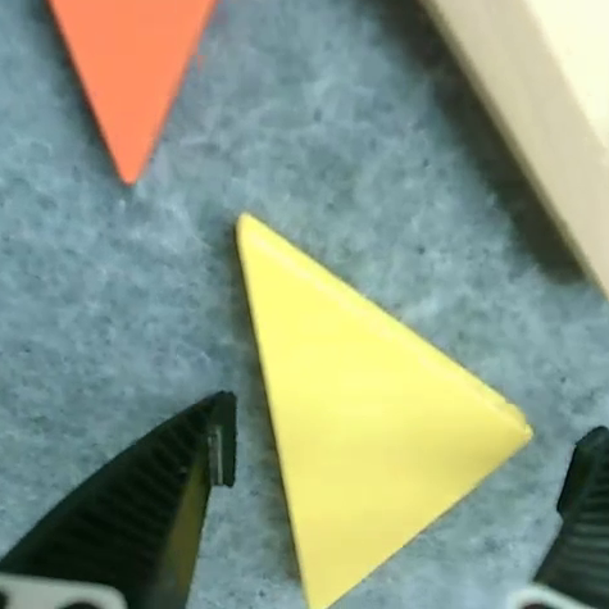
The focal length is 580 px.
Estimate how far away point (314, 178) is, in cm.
9.7
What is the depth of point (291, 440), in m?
0.113
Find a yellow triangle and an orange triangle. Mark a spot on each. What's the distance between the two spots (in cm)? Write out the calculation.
Yellow triangle: at (389, 430), depth ≈ 11.1 cm
Orange triangle: at (132, 41), depth ≈ 8.0 cm
Difference in the image plane ≈ 7.3 cm
Depth difference = 11.1 − 8.0 = 3.1 cm
Distance = √(difference in the image plane² + depth difference²) = √(7.3² + 3.1²) = 7.9 cm
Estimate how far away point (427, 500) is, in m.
0.117
